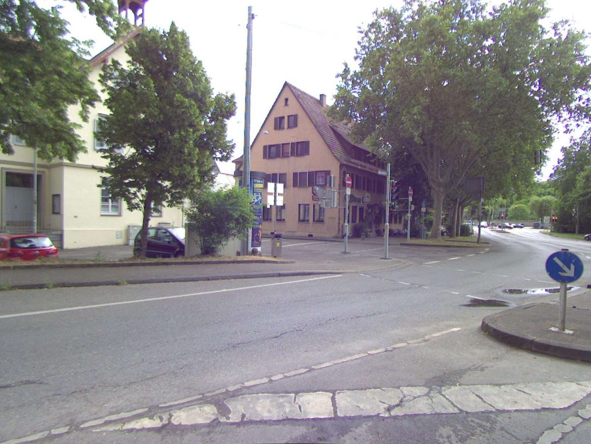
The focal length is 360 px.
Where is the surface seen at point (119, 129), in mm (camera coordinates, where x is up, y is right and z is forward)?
(2443, -4836, 10056)

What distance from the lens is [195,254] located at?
11.7m

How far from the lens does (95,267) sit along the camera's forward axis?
9.11 meters

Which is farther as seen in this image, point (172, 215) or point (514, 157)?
point (514, 157)

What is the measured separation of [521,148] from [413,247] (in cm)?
1848

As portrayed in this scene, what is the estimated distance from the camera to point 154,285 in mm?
7895

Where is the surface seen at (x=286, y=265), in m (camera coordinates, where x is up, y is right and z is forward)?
(-1.25, -0.26, 10.91)

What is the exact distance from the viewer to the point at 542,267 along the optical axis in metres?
4.95

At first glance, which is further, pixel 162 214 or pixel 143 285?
pixel 162 214

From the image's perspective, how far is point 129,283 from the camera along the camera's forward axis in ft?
26.5

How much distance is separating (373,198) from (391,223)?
6.51m

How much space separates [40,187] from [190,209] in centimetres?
1448

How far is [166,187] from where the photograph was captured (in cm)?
1164

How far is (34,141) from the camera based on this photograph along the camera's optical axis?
1488cm

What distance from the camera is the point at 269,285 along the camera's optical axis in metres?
8.48

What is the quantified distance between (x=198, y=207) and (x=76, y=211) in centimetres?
1295

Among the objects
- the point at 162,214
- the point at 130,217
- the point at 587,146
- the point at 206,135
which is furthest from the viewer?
the point at 587,146

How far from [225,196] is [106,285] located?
5086 millimetres

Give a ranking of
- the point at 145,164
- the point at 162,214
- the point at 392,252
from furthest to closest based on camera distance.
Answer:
the point at 162,214, the point at 392,252, the point at 145,164

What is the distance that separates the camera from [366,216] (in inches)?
1458

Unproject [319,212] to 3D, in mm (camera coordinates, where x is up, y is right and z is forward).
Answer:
(949, 2592, 39632)

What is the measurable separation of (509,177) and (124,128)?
4237 centimetres

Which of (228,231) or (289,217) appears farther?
(289,217)
